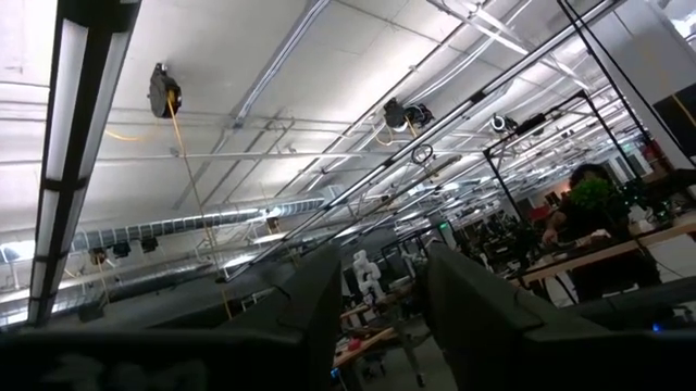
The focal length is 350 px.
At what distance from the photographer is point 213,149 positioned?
3488 mm

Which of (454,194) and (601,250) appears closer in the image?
(601,250)

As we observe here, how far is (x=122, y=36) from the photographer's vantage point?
1207mm

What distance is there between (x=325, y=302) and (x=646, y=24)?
3.613m

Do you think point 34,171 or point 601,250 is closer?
point 601,250

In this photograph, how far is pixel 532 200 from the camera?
4754mm

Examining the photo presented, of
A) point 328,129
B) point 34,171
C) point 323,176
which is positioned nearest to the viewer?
point 34,171

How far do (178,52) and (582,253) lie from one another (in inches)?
114.75

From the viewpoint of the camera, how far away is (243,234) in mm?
5134

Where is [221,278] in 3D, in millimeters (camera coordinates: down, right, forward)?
(1153, -1841, 5043)

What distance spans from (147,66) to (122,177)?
4.482 feet

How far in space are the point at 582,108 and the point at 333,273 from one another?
3379 millimetres

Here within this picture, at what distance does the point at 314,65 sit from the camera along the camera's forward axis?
3.057 metres

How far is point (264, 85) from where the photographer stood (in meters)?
2.888

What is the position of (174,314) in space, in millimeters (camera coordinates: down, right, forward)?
(1557, -2345, 4689)

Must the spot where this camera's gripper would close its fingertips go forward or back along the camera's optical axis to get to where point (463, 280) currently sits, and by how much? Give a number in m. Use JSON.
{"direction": "back", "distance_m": 0.030}

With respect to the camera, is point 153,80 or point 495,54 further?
point 495,54

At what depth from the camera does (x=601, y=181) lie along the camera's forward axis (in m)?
2.132

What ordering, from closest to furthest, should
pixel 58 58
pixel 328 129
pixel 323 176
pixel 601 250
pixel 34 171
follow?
pixel 58 58 → pixel 601 250 → pixel 34 171 → pixel 328 129 → pixel 323 176

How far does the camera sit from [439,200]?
5654mm

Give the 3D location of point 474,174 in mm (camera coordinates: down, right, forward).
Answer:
(-385, 2004, 5641)

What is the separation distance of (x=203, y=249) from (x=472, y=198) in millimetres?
4114

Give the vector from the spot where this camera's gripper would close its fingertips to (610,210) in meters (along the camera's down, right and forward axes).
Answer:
(0.053, 1.577, 2.015)

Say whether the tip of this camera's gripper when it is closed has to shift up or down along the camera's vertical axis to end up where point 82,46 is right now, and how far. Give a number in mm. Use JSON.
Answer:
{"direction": "up", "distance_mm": 525}

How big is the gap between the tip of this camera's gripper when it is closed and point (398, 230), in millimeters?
5645

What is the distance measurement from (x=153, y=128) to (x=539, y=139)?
177.06 inches

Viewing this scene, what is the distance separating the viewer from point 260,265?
5395mm
